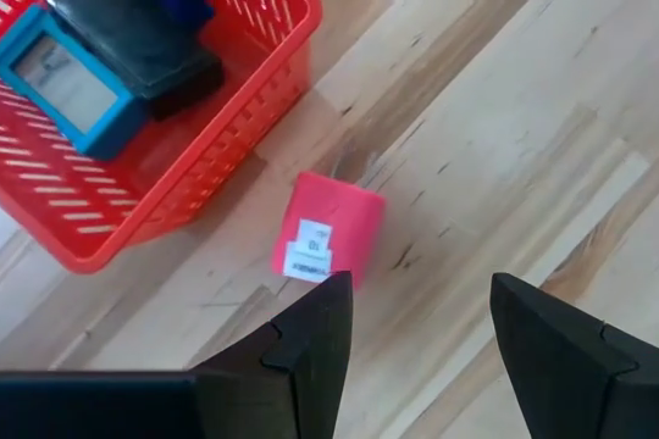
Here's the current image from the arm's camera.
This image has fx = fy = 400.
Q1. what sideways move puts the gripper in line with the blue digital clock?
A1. left 0.150 m

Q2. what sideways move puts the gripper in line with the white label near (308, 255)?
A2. left 0.035 m

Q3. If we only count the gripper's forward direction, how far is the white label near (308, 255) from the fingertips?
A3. 0.026 m

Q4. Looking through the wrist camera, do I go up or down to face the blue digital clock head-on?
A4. up

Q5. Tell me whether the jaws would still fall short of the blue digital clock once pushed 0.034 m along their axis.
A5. yes

